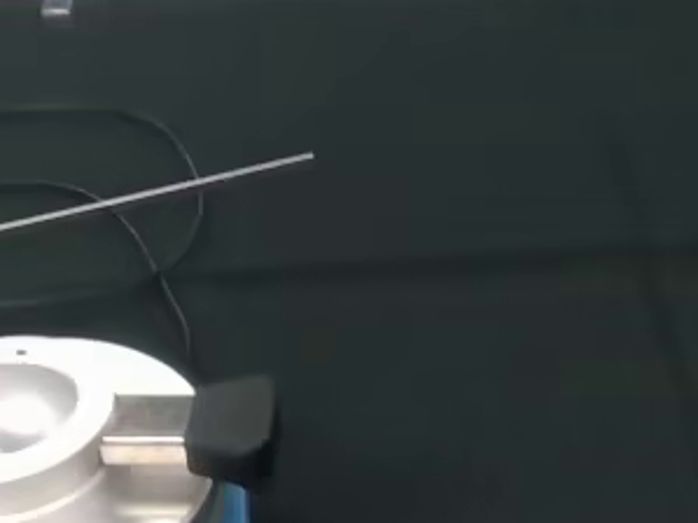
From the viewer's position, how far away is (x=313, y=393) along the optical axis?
672 millimetres

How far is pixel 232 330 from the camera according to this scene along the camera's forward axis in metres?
0.71

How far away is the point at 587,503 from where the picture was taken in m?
0.61

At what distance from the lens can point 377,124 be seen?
0.86 metres

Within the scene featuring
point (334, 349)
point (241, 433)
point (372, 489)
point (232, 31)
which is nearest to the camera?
point (241, 433)

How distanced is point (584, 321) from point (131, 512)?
0.970 ft

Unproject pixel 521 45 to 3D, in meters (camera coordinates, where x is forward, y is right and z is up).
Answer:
(0.933, 0.112, 0.140)

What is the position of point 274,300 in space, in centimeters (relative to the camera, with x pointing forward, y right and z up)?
(73.1, -3.8, -2.0)

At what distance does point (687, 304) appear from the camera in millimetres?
716

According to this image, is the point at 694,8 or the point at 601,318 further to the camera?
the point at 694,8

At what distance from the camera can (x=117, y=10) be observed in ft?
3.23

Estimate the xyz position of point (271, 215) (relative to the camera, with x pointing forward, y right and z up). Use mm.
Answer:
(790, -42, 25)

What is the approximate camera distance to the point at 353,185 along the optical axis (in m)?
0.81

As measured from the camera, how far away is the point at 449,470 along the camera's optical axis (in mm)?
628

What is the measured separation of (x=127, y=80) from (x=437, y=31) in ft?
0.67

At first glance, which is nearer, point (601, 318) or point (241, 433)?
point (241, 433)

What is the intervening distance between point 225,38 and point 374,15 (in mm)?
102

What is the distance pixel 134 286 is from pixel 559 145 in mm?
265

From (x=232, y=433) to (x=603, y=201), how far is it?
0.37 m

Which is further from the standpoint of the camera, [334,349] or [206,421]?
[334,349]

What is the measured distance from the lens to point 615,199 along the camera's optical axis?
791 millimetres

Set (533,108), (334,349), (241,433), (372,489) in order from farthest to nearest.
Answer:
(533,108) → (334,349) → (372,489) → (241,433)

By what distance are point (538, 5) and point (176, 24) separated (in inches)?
9.55
